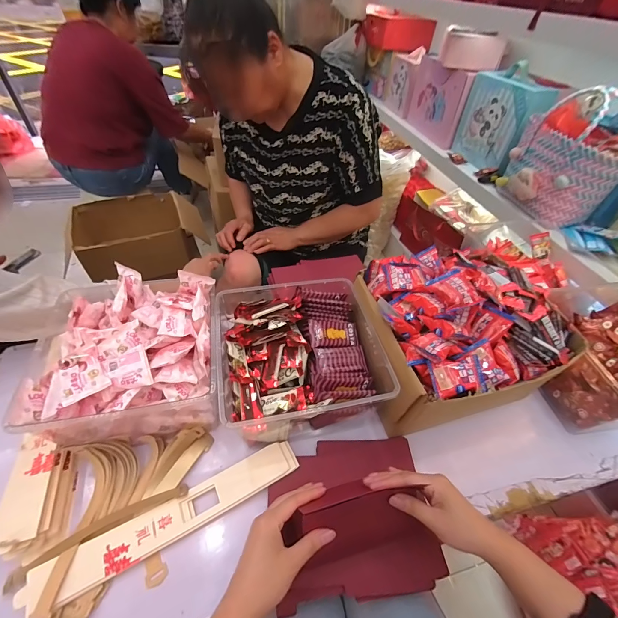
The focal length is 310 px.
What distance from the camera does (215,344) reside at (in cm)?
47.0

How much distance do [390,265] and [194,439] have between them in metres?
0.427

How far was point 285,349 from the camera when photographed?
512 mm

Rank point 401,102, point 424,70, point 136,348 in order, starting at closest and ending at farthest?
point 136,348 < point 424,70 < point 401,102

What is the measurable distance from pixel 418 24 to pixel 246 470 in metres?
1.957

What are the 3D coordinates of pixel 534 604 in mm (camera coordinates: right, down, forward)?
(237, 311, 323)

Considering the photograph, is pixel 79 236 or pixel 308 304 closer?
pixel 308 304

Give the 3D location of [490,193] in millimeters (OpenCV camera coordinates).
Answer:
(581, -370, 982)

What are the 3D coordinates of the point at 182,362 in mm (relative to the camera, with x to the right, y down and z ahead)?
(-200, 84, 484)

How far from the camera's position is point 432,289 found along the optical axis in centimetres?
46.8

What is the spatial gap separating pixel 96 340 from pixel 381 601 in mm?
543

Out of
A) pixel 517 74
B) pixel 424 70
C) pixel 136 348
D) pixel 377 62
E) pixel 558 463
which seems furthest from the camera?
pixel 377 62

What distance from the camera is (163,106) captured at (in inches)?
54.58

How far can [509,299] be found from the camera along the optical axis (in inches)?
19.25

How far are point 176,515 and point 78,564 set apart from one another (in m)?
0.119

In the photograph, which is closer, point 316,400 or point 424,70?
point 316,400

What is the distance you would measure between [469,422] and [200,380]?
1.585ft

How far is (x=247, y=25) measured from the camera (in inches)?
22.89

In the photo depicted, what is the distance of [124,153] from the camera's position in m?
1.301

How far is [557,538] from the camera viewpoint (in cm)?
73.1

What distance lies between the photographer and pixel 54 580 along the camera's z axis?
0.375m

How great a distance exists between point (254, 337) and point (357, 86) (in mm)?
625

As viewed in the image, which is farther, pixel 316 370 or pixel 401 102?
pixel 401 102
